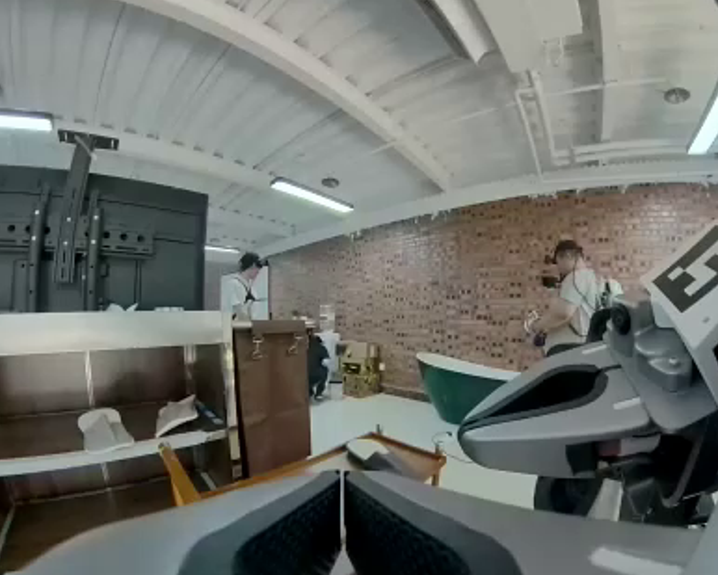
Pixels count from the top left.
Going by depth from the camera, is the spot at pixel (302, 270) the nearer one relative to the spot at pixel (443, 341)?
[1] Yes
[2] No
[2] No
Work out how far the spot at pixel (287, 112) is from the camera's viewpoint.
[1] 526 cm
[2] 118 cm
[3] 56 cm
[4] 249 cm
[4] 249 cm
Roughly how far is the spot at pixel (328, 434) from the spot at pixel (287, 112) in the actual scene?
[1] 307 cm
[2] 71 cm
[3] 34 cm
[4] 147 cm
[1] 307 cm
The spot at pixel (328, 434) — depth?
[1] 237 cm
[2] 500 cm
[1] 237 cm
Give the depth of the spot at pixel (508, 497) relative to the camera.
[1] 373 cm
[2] 175 cm
[3] 256 cm
[4] 120 cm
[4] 120 cm
What depth does the camera see the spot at pixel (268, 149) at?
[1] 188 cm
[2] 310 cm
[2] 310 cm
